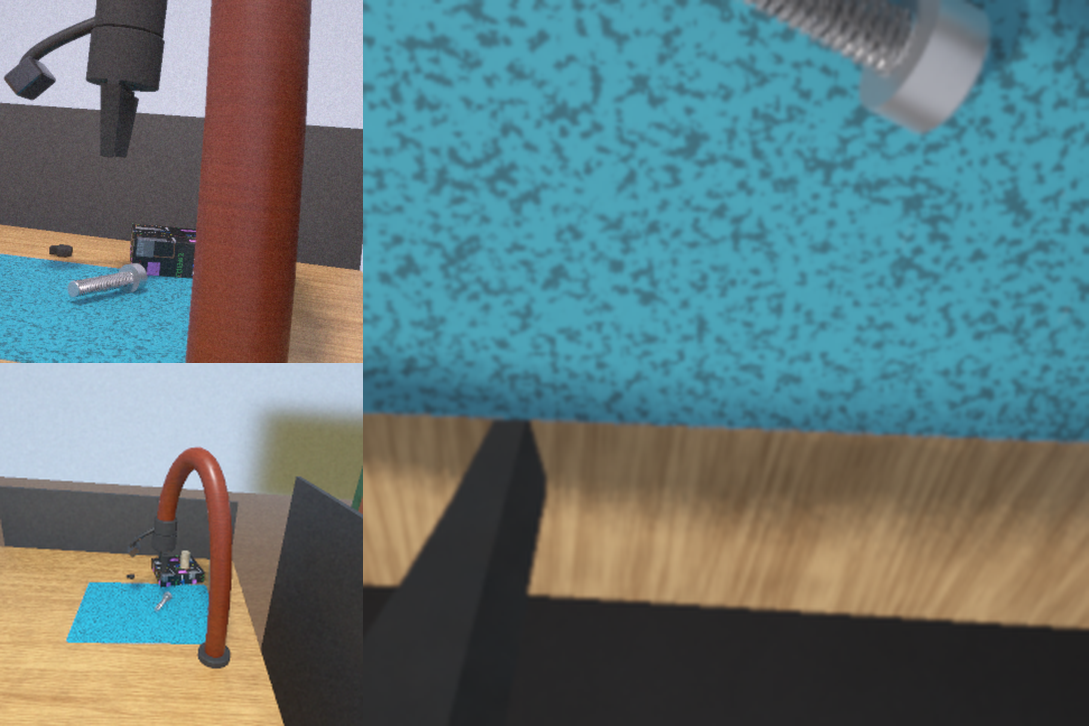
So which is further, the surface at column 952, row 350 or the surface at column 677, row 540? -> surface at column 677, row 540
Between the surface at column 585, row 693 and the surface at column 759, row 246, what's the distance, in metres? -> 0.428
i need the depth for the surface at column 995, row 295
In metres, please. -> 0.280
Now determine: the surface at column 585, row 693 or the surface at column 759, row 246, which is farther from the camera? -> surface at column 585, row 693
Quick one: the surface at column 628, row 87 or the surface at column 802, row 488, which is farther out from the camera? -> surface at column 802, row 488
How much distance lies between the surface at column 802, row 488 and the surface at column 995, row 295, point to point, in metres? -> 0.115
